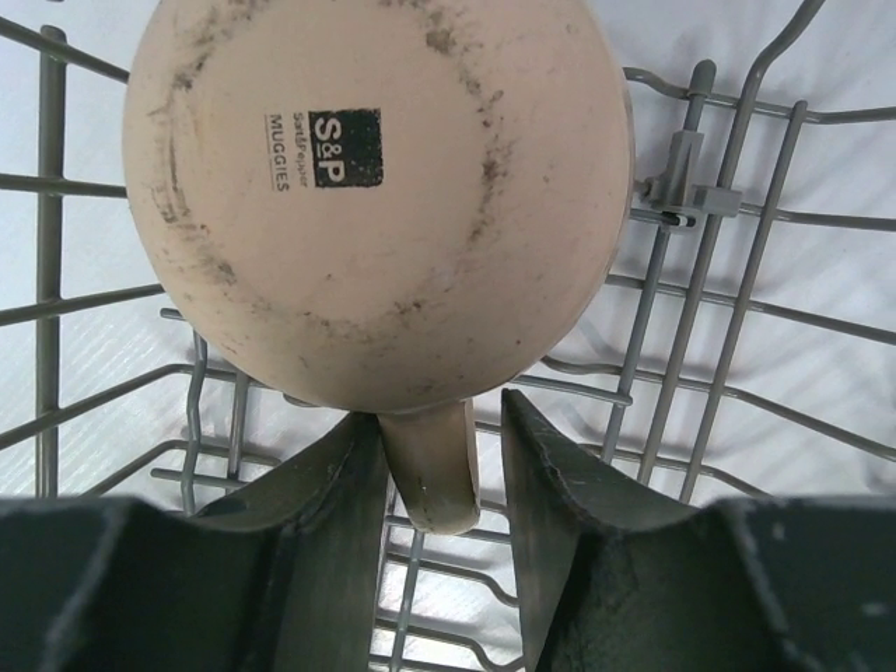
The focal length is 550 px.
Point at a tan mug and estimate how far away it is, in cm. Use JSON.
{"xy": [378, 182], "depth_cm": 8.4}
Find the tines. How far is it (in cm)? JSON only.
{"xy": [739, 298], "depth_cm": 17.3}
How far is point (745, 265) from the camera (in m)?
0.17
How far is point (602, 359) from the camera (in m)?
0.18
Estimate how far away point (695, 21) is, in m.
0.16
